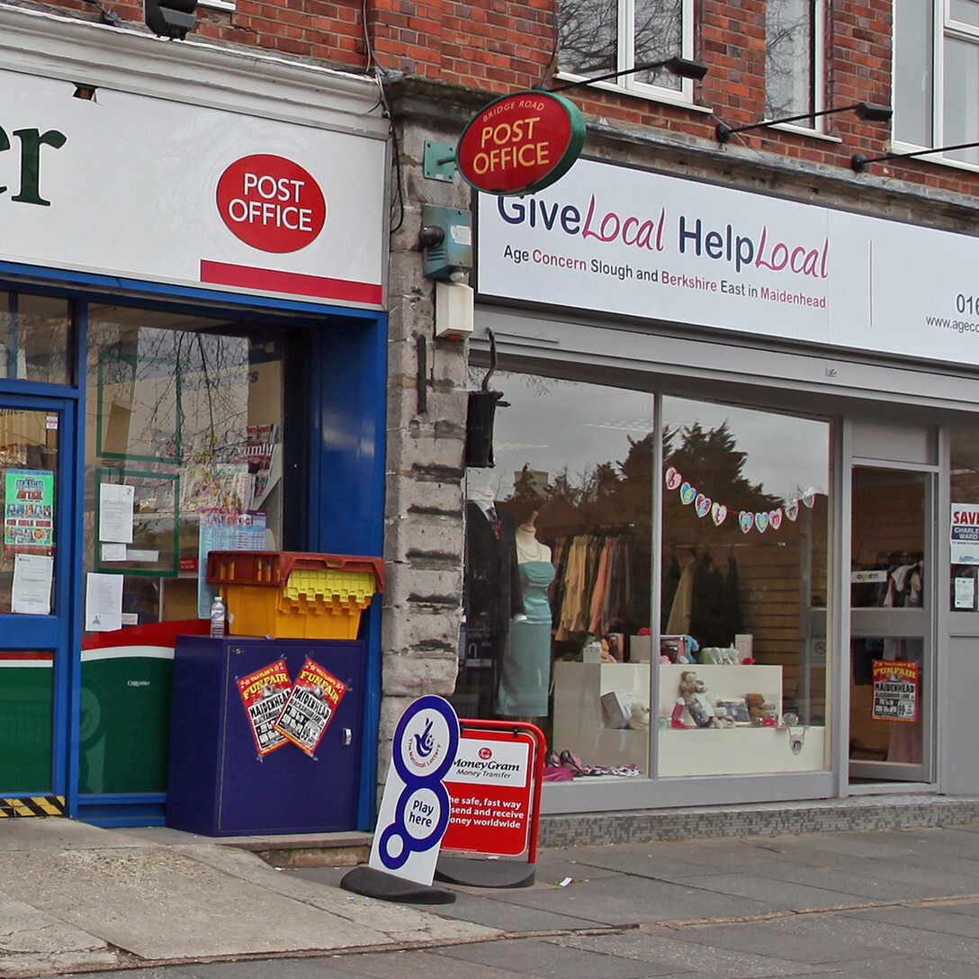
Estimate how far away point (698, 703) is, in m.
14.117
